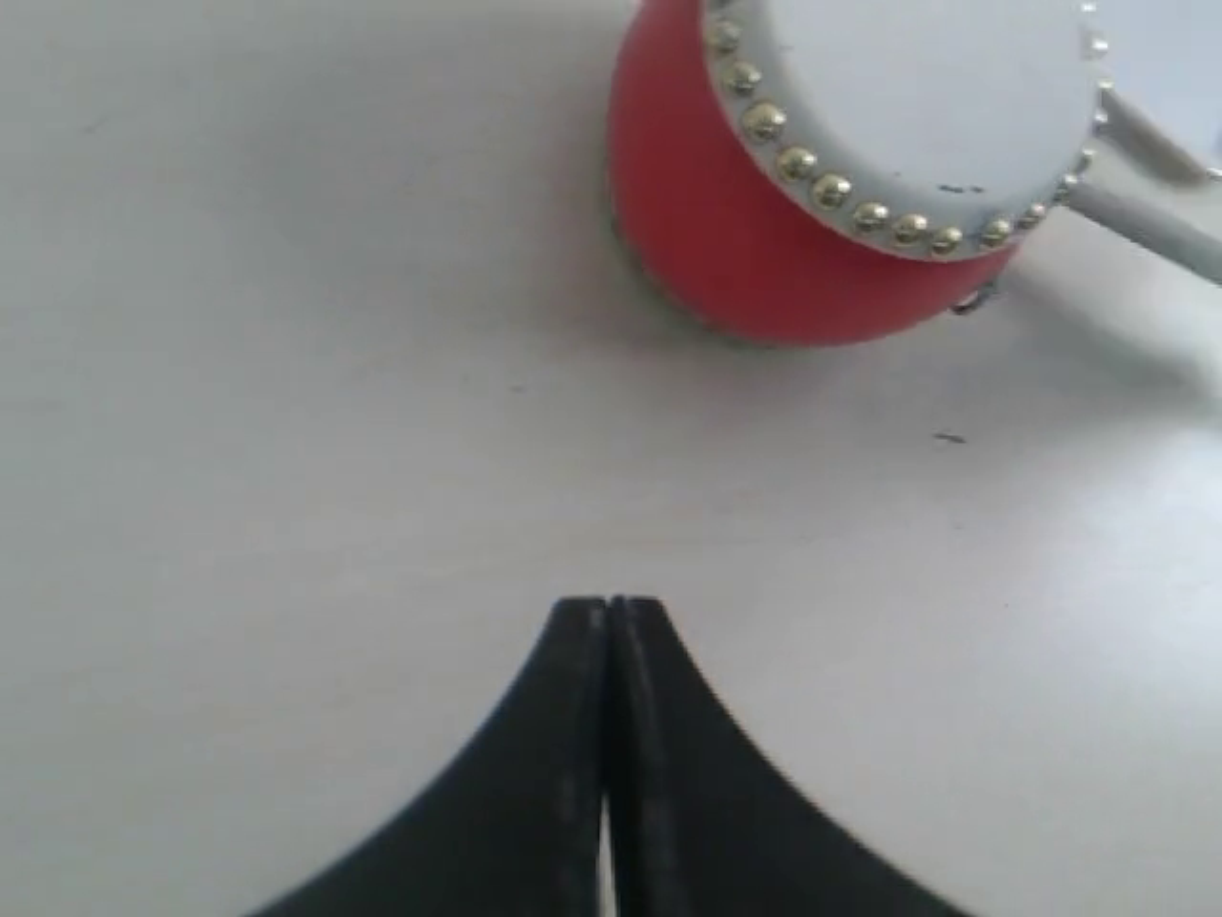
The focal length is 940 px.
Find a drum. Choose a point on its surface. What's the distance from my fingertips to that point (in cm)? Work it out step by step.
Where the fingertips would meet: at (619, 666), depth ≈ 12.0 cm
Drum: at (829, 170), depth ≈ 23.2 cm
Ahead = object depth - fingertip depth = 23.2 - 12.0 = 11.2 cm
Right of the fingertips ≈ 5.3 cm
Down from the fingertips ≈ -9.2 cm
Distance = √(ahead² + right² + down²) = √(11.2² + 5.3² + (-9.2)²) = 15.4 cm
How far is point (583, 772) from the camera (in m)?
0.081
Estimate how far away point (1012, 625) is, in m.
0.341
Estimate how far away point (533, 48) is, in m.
0.333
